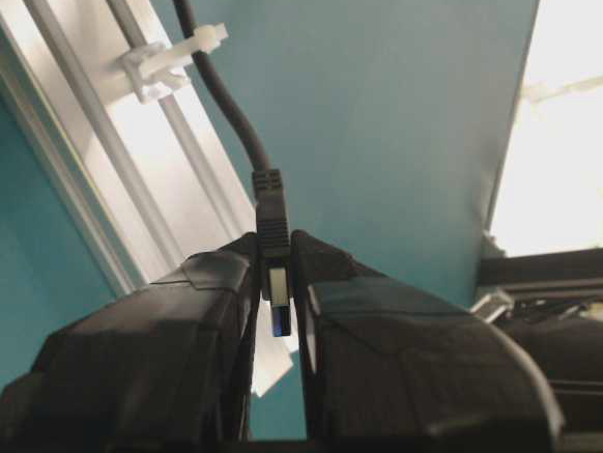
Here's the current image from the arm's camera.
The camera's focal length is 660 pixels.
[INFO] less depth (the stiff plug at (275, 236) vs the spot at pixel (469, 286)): The stiff plug at (275, 236).
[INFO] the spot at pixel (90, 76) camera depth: 23.2 cm.
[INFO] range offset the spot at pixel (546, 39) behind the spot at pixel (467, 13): 7.5 cm.
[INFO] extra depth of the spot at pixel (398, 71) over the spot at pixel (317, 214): 5.7 cm.
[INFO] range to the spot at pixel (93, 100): 23.3 cm.
